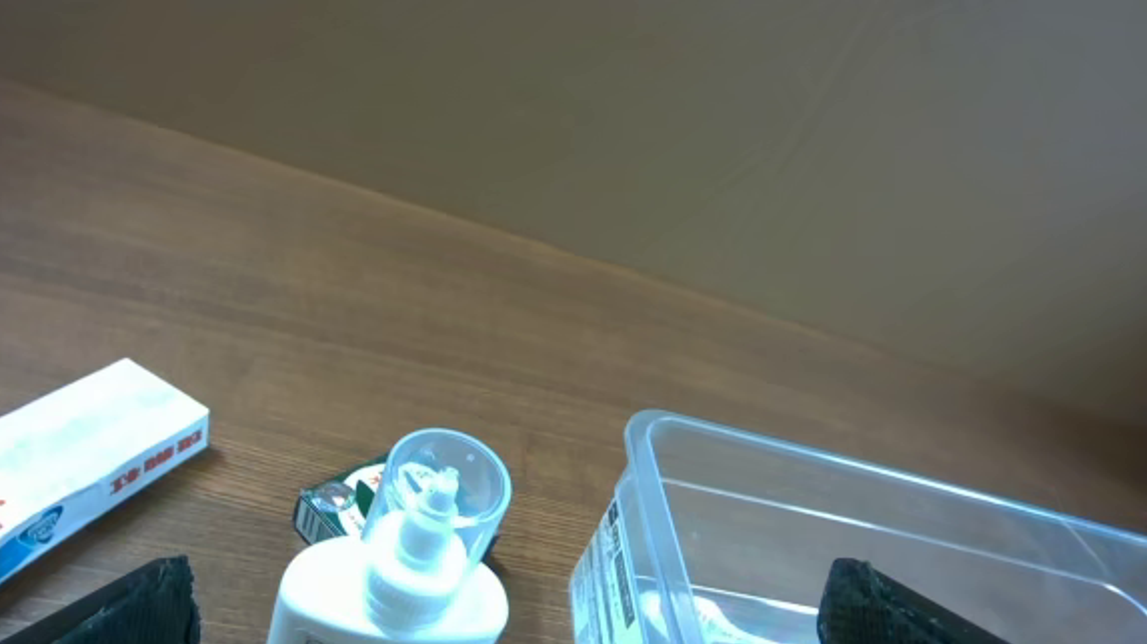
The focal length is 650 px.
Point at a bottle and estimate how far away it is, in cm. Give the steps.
Position in the image: (387, 623)
Opposite edges: (285, 572), (495, 576)
Apparent size = √((495 − 285)² + (576 − 572)²) = 210 px
Actual size ≈ 5.5 cm
Distance from the camera = focal length × actual size ÷ apparent size = 650 × 5.5 ÷ 210 = 17.0 cm
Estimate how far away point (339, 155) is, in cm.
57.7
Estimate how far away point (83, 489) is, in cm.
24.1
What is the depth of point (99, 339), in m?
0.339
